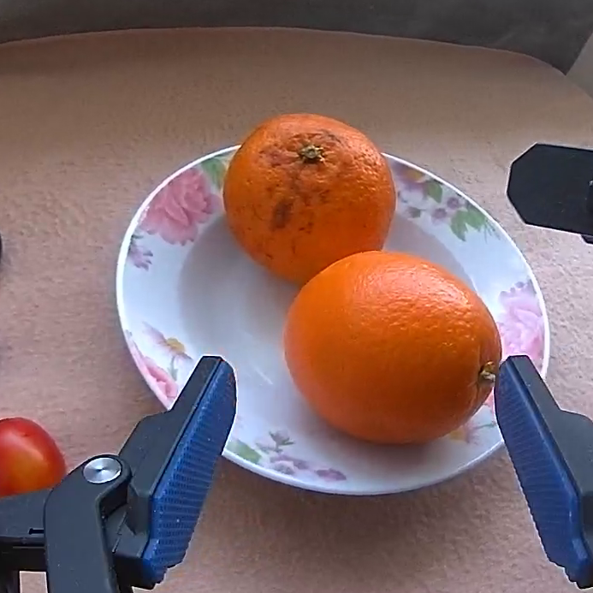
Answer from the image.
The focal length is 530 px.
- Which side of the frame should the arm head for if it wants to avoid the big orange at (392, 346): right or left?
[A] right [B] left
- B
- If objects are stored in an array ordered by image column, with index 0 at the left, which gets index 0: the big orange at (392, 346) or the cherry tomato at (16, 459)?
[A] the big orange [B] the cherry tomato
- B
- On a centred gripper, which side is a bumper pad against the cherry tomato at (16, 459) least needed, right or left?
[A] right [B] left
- A
